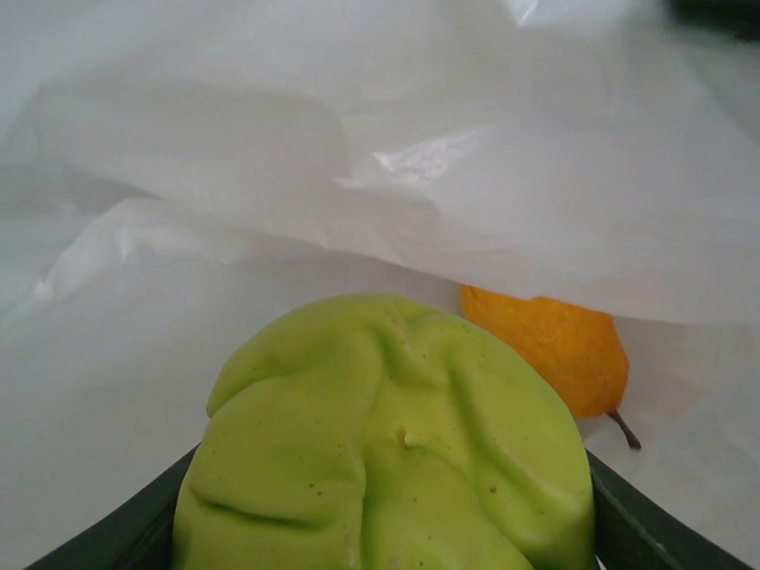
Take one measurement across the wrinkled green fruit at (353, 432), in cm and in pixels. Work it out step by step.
Actual size ≈ 5.9 cm
Opposite edges: (206, 432), (577, 432)
Size in pixels = 577 - 206 = 371 px
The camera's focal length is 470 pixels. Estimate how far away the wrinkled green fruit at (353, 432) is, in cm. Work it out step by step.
Distance from the camera = focal length × actual size / size in pixels = 470 × 5.9 / 371 = 7.5 cm
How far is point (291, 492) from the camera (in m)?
0.06
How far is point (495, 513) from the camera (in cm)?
6.6
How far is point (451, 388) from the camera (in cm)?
7.6
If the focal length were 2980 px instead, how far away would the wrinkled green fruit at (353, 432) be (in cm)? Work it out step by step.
Distance from the camera = focal length × actual size / size in pixels = 2980 × 5.9 / 371 = 47.4 cm
